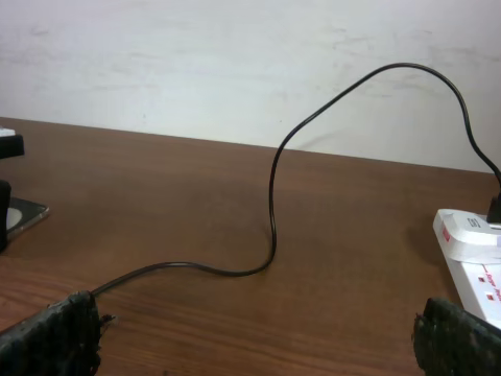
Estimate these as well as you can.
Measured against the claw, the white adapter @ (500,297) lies right.
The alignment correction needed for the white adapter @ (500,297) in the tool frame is 20.9 cm right and 14.0 cm down.
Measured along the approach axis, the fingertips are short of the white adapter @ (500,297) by 15.9 cm.
